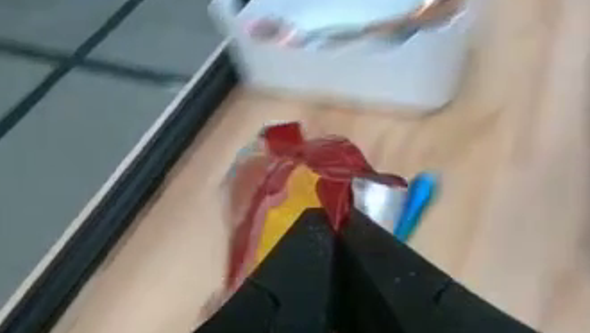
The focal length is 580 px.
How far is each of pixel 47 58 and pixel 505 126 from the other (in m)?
2.186

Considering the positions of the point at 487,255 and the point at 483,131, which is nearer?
the point at 487,255

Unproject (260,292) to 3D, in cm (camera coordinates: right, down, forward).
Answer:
(-0.4, 1.5, 7.2)

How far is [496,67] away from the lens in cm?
47.1

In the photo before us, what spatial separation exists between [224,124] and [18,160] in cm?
160.5

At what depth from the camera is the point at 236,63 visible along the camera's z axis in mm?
514

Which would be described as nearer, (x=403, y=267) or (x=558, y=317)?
(x=403, y=267)

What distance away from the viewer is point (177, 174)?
1.461 feet

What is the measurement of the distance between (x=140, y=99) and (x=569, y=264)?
1780 mm

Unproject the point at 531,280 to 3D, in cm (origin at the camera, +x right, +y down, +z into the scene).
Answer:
(13.6, 6.5, 33.9)

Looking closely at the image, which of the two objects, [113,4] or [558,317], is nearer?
[558,317]

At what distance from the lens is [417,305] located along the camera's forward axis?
69mm

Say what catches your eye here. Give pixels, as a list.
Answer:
- red-and-yellow snack packet (288,181)

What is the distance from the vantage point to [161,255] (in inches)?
15.59

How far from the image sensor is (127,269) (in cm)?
39.2

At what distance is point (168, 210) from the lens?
16.61 inches

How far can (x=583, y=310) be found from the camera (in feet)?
1.057

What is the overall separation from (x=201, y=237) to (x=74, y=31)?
222.3 cm
